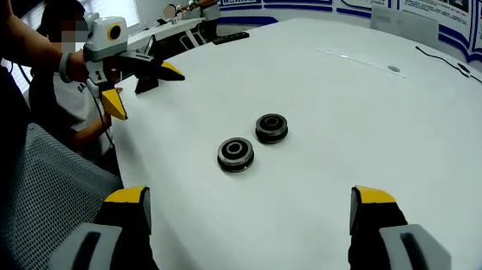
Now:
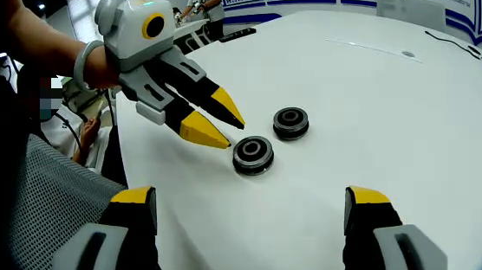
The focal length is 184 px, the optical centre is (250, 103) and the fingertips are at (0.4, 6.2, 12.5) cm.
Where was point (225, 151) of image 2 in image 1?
[210, 149]
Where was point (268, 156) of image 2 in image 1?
[249, 155]
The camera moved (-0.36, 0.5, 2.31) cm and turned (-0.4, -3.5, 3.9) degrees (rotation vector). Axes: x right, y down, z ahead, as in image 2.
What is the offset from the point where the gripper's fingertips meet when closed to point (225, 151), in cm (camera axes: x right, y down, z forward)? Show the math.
In image 1: (210, 149)
Lens distortion: small
With the camera's turn undone = (210, 149) rotated by (0.4, 3.5, -3.9) degrees = (225, 149)
Shift in y = 149 - 151 = -2 px, too small to triangulate
Depth by eye ≈ 21.3 cm
Right of the camera ≈ -2.9 cm
Down from the camera ≈ 5.8 cm
From the fingertips = (right, down, depth) - fingertips = (-2.9, 5.8, 21.3) - (0.4, 6.2, 12.5) = (-3.3, -0.4, 8.8) cm
Between the fingers? no
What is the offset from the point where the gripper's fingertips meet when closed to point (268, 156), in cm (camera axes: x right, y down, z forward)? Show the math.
In image 1: (249, 155)
Lens distortion: small
With the camera's turn undone = (249, 155) rotated by (0.4, 3.5, -3.9) degrees = (264, 153)
Shift in x = 264 - 268 = -4 px, too small to triangulate
Depth by eye ≈ 17.4 cm
Right of the camera = (x - centre x) * depth / focal length = (268 - 250) * 17.4 / 184 = 1.7 cm
Down from the camera = (y - centre y) * depth / focal length = (156 - 103) * 17.4 / 184 = 5.0 cm
From the fingertips = (right, down, depth) - fingertips = (1.7, 5.0, 17.4) - (0.4, 6.2, 12.5) = (1.3, -1.2, 4.9) cm
Between the fingers? no
